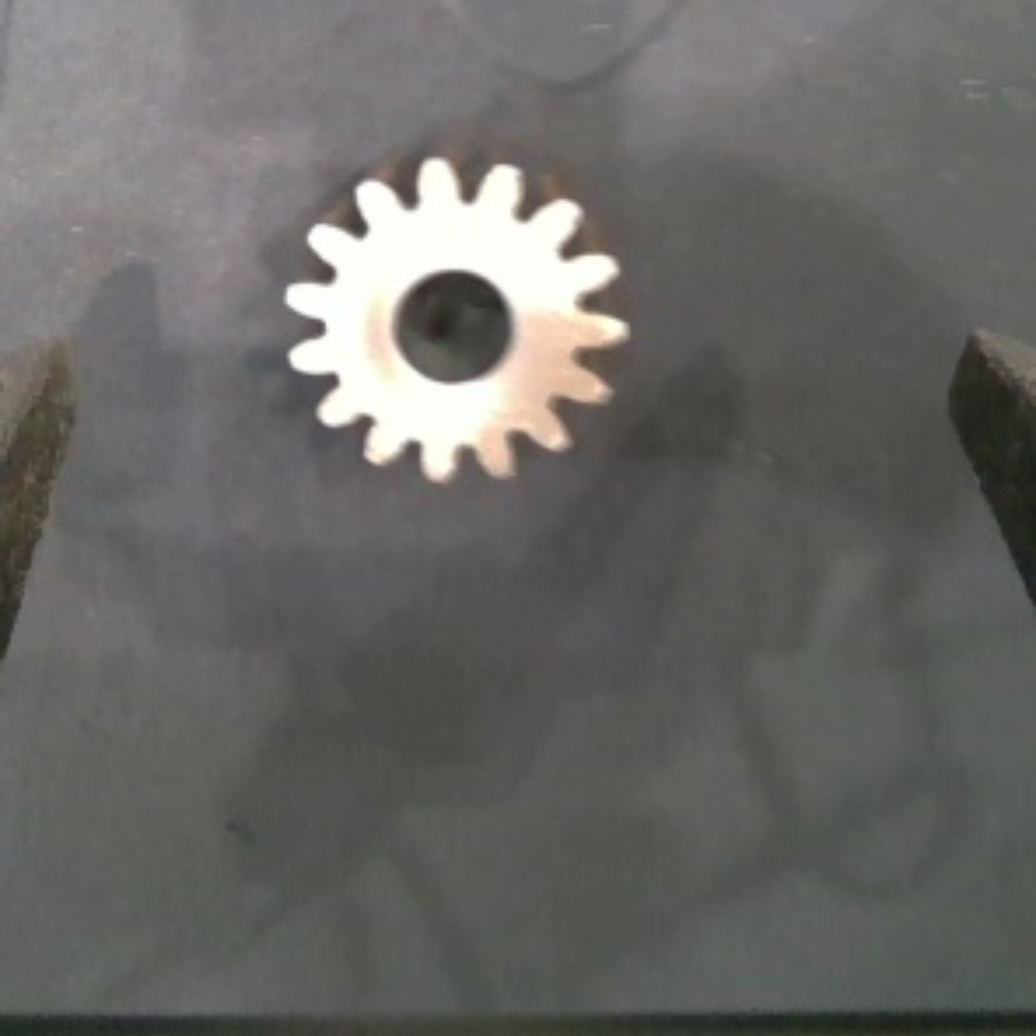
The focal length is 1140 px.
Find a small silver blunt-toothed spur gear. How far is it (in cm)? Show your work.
Position in the image: (456, 320)
Opposite edges: (447, 165), (464, 448)
Apparent size = √((464 − 447)² + (448 − 165)²) = 284 px
True size ≈ 3.5 cm
Distance = focal length × true size / apparent size = 1140 × 3.5 / 284 = 14.0 cm
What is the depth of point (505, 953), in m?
0.205
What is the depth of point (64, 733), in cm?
19.3
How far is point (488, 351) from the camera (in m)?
0.143
